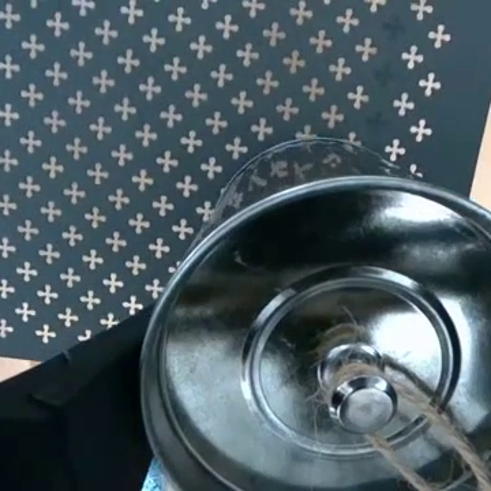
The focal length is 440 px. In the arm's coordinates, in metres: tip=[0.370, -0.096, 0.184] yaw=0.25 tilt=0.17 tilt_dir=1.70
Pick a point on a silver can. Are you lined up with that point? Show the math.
Silver can: pixel (337, 244)
Spot straight below the gripper: (344, 321)
Offset right in the image ≈ -0.004 m
Offset up in the image ≈ 0.024 m
Image right, in the arm's axes = (cos(yaw), sin(yaw)) = (cos(0.25), sin(0.25)) = (0.969, 0.247)
Image up, in the arm's axes = (-sin(yaw), cos(yaw)) = (-0.247, 0.969)
Move = offset right × image right + offset up × image up = -0.004 × (0.969, 0.247) + 0.024 × (-0.247, 0.969) = (-0.010, 0.022) m
New position = tip + move = (0.370, -0.096) + (-0.010, 0.022) = (0.360, -0.074) m
Length of the move = √((-0.010)² + 0.022²) = 0.024 m
Lined up (within 0.02 m)? 0.024 ≥ 0.02, so no
